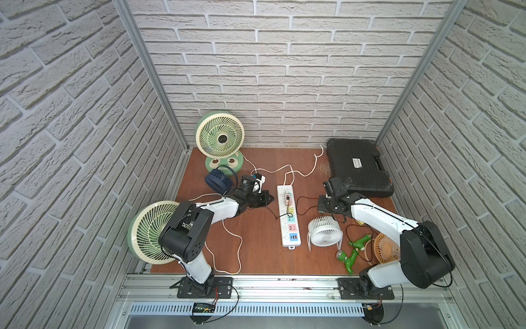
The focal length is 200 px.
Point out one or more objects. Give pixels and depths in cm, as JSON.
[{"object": "black tool case", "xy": [358, 158], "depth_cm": 107.9}, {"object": "navy blue small fan", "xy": [217, 180], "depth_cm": 92.4}, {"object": "white small desk fan", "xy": [324, 231], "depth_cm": 77.1}, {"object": "white power cable", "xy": [226, 272], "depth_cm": 78.0}, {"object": "white power strip", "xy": [290, 236], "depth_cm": 85.7}]
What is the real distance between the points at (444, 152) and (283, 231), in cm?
70.7
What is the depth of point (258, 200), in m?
0.82
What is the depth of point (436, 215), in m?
0.81
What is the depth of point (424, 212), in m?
0.87
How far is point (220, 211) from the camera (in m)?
0.59
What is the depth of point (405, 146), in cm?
98.9
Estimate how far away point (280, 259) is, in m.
0.83
